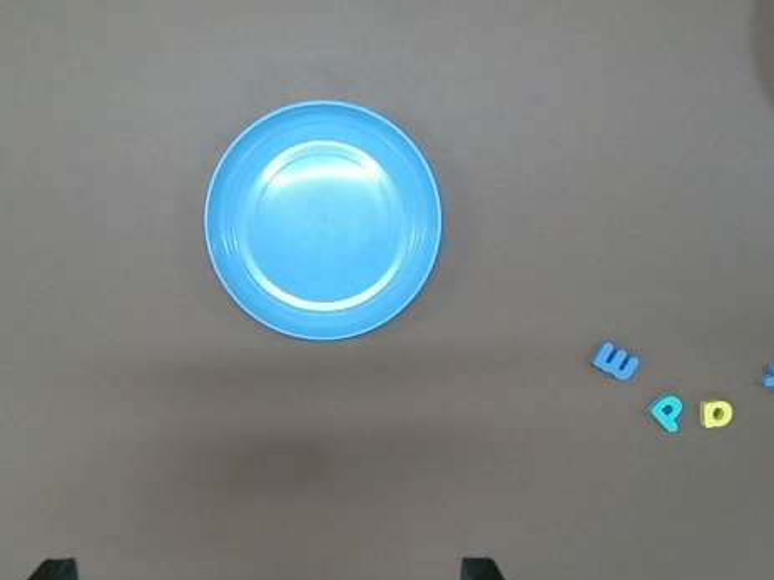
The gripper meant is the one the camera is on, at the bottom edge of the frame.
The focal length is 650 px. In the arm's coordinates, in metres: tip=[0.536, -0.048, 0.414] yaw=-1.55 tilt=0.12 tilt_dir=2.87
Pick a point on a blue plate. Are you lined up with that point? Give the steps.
Blue plate: at (325, 204)
Where the gripper would land: (317, 305)
Gap right in the image: about 0.008 m
Gap up in the image: about 0.085 m
Image right, in the arm's axes = (cos(yaw), sin(yaw)) = (cos(-1.55), sin(-1.55)) = (0.021, -1.000)
Image up, in the arm's axes = (-sin(yaw), cos(yaw)) = (1.000, 0.021)
Move = gap right * image right + gap up * image up = 0.008 * (0.021, -1.000) + 0.085 * (1.000, 0.021) = (0.085, -0.006) m
Goal = tip + move = (0.536, -0.048) + (0.085, -0.006) = (0.621, -0.054) m
Distance to move = sqrt(0.085^2 + (-0.006)^2) = 0.085 m
Lined up (within 0.02 m)? 0.085 >= 0.02, so no
